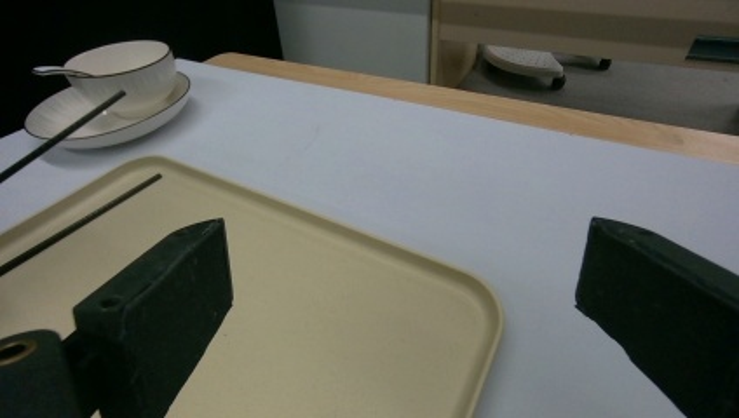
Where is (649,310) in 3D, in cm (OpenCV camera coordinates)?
(5.6, 2.0, 7.5)

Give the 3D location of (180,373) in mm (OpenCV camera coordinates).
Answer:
(-35, 31, 70)

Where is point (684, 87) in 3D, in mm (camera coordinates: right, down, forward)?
(1318, -505, 1572)

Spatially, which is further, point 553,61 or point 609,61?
point 609,61

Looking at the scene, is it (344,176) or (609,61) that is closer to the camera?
(344,176)

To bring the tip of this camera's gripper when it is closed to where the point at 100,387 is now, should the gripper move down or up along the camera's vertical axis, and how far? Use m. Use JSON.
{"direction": "down", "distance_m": 0.021}

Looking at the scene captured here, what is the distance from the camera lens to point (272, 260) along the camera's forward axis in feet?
0.912

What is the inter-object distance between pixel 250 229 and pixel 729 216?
36.5cm

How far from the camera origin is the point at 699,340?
0.216ft

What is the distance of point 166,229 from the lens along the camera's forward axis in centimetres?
31.2

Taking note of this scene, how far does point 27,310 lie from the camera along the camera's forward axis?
26.0 centimetres

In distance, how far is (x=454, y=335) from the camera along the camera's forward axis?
22.5 cm

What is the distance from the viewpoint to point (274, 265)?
27.4cm

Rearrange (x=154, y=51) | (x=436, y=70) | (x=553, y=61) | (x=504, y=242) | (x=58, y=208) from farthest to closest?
1. (x=553, y=61)
2. (x=436, y=70)
3. (x=154, y=51)
4. (x=58, y=208)
5. (x=504, y=242)

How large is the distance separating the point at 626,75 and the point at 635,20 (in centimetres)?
73.7

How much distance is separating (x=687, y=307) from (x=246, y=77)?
568mm

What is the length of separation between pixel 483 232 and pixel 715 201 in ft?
0.608

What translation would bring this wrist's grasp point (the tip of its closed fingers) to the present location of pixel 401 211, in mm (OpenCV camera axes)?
(18, -4, 198)

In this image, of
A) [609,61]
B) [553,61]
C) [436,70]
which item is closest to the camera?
[436,70]

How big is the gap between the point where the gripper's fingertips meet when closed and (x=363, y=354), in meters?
0.134

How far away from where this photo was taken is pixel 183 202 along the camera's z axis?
0.336 meters

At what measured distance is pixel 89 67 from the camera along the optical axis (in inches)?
17.90

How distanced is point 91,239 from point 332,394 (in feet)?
0.802

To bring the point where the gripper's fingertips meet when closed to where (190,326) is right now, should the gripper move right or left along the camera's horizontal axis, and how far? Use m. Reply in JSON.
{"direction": "left", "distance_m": 0.043}

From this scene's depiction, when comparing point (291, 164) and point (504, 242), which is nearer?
point (504, 242)

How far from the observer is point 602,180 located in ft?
1.055

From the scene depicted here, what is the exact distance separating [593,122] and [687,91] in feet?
5.293
